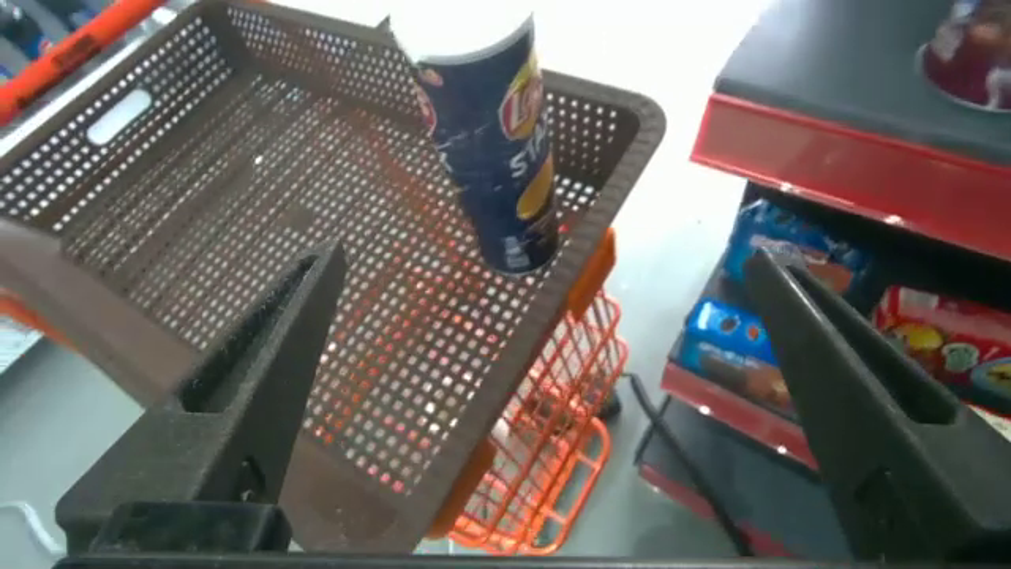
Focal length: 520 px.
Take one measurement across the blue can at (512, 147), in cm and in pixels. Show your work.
Physical size ≈ 6.5 cm
Edge pixels: (443, 159), (551, 141)
Size in the image = √((551 - 443)² + (159 - 141)²) = 109 px
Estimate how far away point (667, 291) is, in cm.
120.1
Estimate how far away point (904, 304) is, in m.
0.522
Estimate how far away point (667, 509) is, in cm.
95.6
